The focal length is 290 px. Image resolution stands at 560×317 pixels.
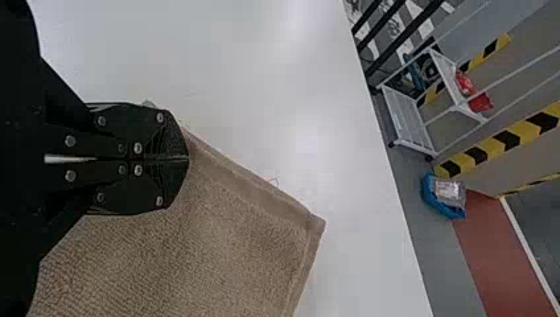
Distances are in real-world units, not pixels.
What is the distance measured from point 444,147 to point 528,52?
2.409 feet

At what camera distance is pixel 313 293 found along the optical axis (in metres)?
0.25

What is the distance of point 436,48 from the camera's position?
235.4 cm

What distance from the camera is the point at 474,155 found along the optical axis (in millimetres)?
1881

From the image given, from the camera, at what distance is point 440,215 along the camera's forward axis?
1.87 m

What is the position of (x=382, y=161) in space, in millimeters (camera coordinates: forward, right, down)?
(396, 136, 6)

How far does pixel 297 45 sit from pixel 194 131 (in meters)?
0.25

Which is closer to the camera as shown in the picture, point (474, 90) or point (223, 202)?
point (223, 202)

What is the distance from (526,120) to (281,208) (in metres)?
1.99

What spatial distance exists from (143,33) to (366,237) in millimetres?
330

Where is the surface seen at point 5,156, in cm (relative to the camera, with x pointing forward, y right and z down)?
(9.4, -9.2, 0.0)

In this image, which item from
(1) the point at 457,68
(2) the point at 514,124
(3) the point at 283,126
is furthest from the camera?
(1) the point at 457,68

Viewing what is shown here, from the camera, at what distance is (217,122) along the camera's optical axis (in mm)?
299

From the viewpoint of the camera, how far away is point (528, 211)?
2622 millimetres

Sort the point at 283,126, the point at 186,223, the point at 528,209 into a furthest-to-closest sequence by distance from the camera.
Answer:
the point at 528,209
the point at 283,126
the point at 186,223

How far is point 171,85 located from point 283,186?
156 mm

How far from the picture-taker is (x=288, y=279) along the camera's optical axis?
0.24m

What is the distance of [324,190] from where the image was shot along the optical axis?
0.32 metres

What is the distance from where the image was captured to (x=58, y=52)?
0.826 ft

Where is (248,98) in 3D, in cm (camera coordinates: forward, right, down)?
(33.9, -4.2, -6.9)

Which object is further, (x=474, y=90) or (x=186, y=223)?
(x=474, y=90)

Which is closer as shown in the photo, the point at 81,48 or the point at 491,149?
the point at 81,48

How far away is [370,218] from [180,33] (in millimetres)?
312
